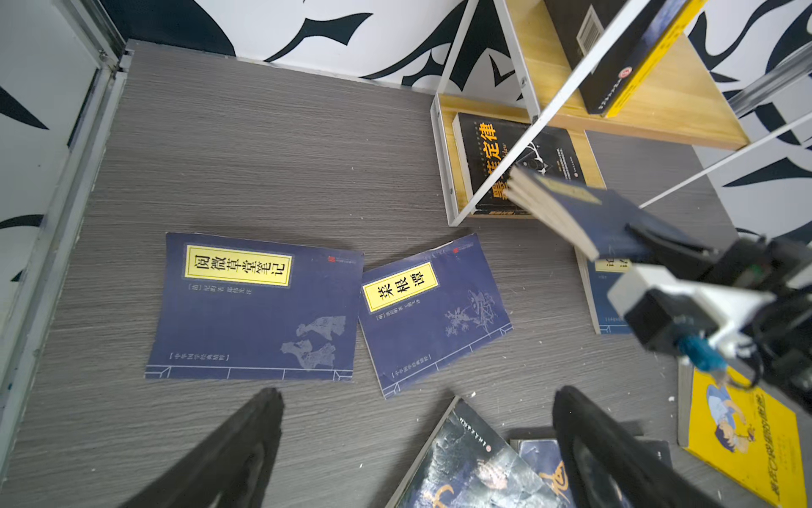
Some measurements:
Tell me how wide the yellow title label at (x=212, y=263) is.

3 cm.

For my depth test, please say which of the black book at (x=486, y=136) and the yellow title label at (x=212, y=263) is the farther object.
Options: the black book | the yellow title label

the black book

